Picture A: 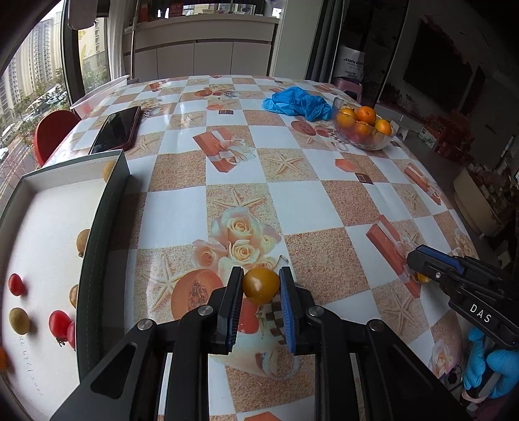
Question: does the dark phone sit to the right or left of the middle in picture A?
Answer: left

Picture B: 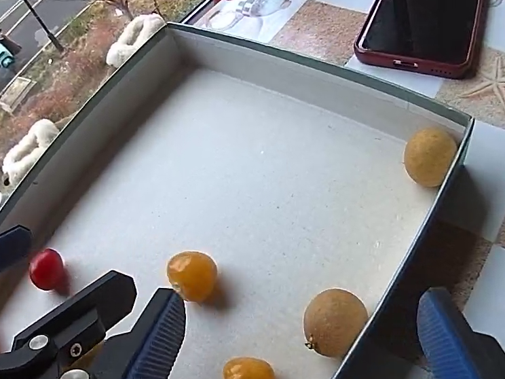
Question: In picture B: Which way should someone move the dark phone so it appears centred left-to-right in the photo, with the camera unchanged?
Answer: left

